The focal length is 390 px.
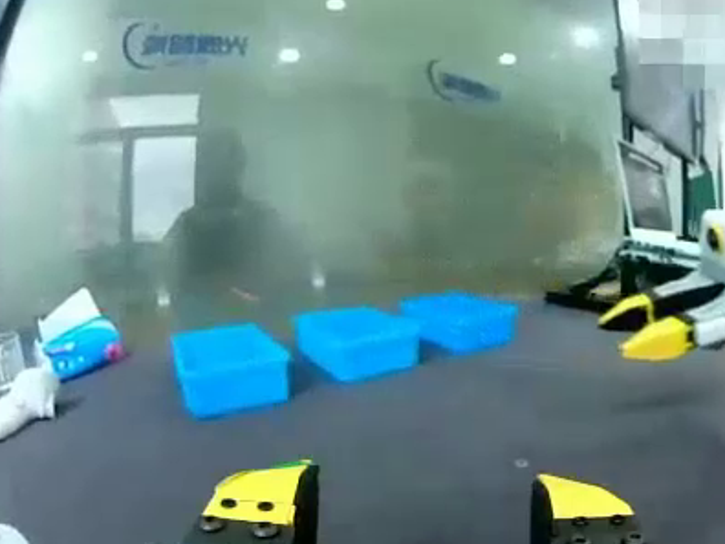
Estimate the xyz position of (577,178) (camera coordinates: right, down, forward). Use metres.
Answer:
(0.666, -0.315, 1.076)

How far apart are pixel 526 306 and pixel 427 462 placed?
2.009ft

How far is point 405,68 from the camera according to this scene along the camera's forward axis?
775 mm

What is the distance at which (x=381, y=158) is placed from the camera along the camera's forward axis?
77.6 centimetres

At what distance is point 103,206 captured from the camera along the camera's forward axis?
55.1 centimetres

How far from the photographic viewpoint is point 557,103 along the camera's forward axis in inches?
39.54

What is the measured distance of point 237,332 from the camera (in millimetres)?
513

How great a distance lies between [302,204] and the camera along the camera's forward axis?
2.350 ft

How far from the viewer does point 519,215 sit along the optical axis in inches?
38.11

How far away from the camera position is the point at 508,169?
0.93 metres

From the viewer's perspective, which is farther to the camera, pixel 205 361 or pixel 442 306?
pixel 442 306

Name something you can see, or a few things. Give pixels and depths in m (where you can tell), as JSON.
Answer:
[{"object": "dark table", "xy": [416, 433], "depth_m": 0.323}, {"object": "tissue pack", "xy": [74, 341]}, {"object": "frosted glass wall", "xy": [343, 121]}]

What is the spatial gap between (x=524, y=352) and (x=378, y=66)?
2.082 feet

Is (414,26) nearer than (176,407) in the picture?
No

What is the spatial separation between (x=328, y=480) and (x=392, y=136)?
0.69 meters

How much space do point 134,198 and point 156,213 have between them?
50 mm

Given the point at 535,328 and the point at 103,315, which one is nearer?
the point at 103,315

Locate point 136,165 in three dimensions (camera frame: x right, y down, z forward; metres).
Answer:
(-0.393, -0.188, 0.571)
